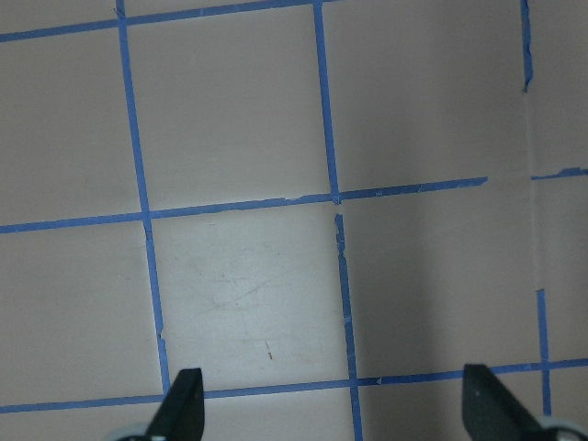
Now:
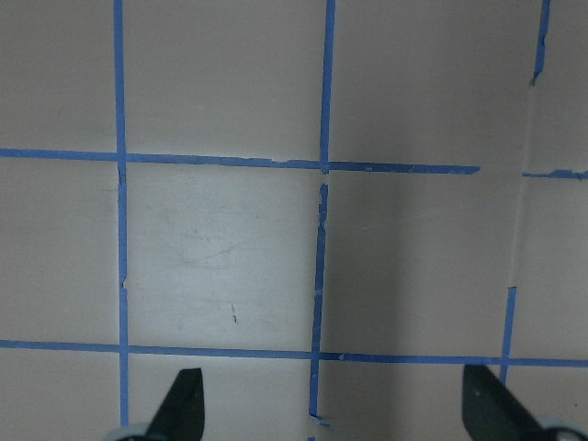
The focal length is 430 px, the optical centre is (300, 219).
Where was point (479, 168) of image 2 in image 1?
[486, 178]
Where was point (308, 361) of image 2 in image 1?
[347, 389]
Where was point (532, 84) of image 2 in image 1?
[525, 92]
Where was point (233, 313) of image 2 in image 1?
[268, 350]
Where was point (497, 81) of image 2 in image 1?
[490, 93]
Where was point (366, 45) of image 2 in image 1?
[359, 79]
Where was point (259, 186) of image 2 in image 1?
[277, 224]
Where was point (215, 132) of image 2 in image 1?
[229, 180]
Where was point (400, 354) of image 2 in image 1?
[438, 371]
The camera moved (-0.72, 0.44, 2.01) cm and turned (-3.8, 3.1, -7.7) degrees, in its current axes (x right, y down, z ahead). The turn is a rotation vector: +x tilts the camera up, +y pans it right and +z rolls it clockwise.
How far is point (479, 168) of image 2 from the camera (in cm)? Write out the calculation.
In image 1: (486, 178)
Lens distortion: small
With the camera's turn undone = (486, 178) rotated by (3.8, -3.1, 7.7) degrees = (466, 174)
Parallax in x = 466 - 479 = -13 px
Pixels from centre = 466 - 300 = 166 px
Depth = (focal length × move right - pixels from centre × move ahead) / parallax = (430 × (-0.72) - 166 × 2.01) / (-13) = (-309.6 - 333.66) / (-13) = -643.26 / (-13) = 49.5 cm
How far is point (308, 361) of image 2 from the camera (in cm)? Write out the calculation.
In image 1: (347, 389)
Lens distortion: small
With the camera's turn undone = (347, 389) rotated by (3.8, -3.1, 7.7) degrees = (302, 359)
Parallax in x = 302 - 308 = -6 px, too small to triangulate
Estimated depth ≈ 54.0 cm
